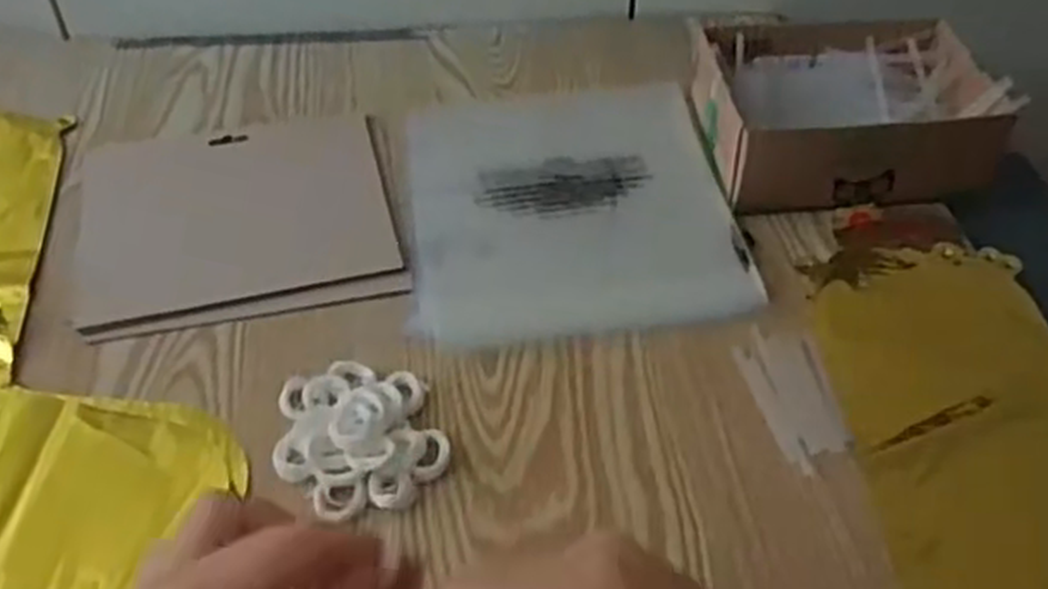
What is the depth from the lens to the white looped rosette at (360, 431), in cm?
51.8
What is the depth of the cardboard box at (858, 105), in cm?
67.5
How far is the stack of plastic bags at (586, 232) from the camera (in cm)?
66.6
